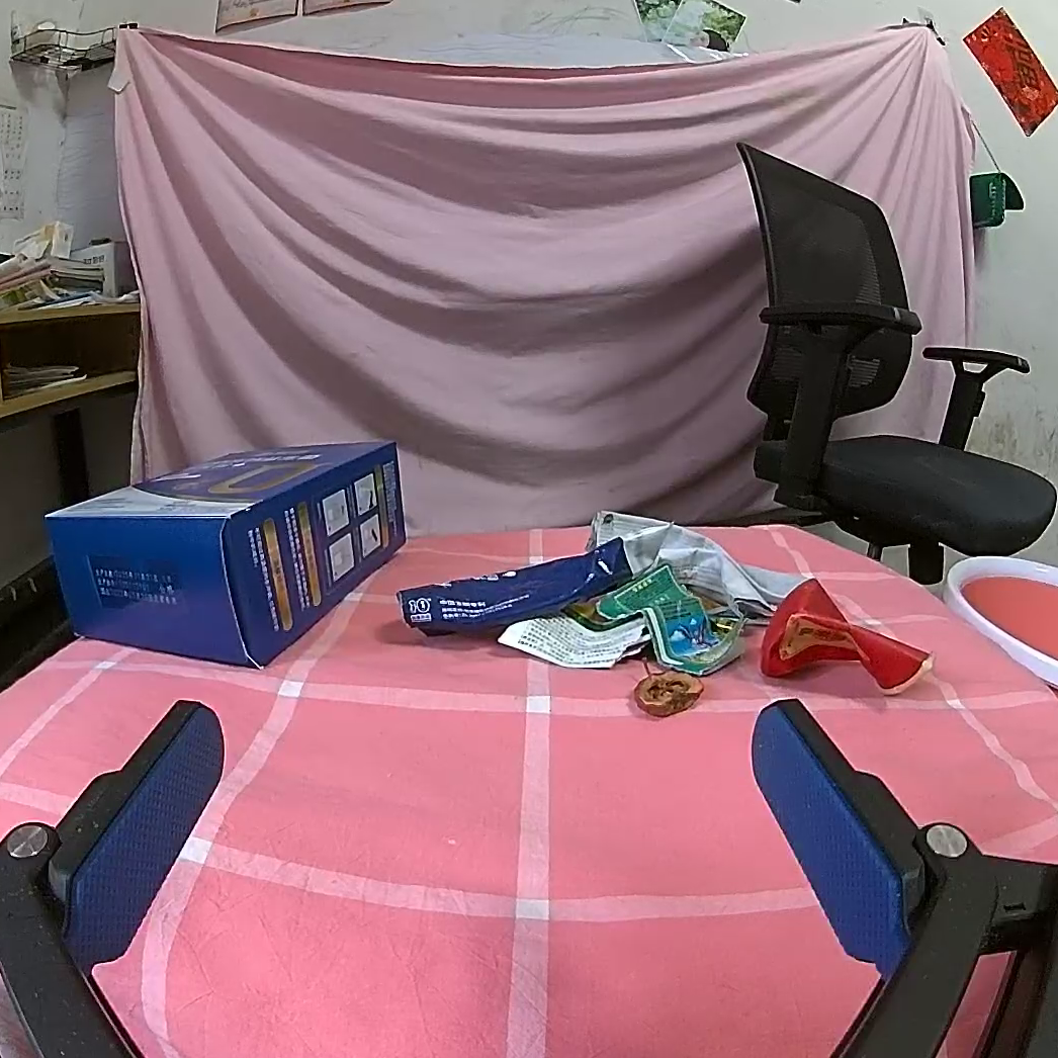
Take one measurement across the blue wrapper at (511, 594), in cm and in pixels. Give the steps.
Real span ≈ 11.7 cm
Opposite edges: (404, 620), (628, 566)
Span in pixels = √((628 − 404)² + (620 − 566)²) = 230 px
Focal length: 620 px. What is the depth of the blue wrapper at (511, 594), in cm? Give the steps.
Distance from the camera = focal length × real span / span in pixels = 620 × 11.7 / 230 = 31.5 cm
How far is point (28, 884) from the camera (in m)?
0.05
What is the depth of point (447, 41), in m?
0.96
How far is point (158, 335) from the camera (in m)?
1.01
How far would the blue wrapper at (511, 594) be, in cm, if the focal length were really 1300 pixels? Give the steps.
Distance from the camera = focal length × real span / span in pixels = 1300 × 11.7 / 230 = 66.1 cm
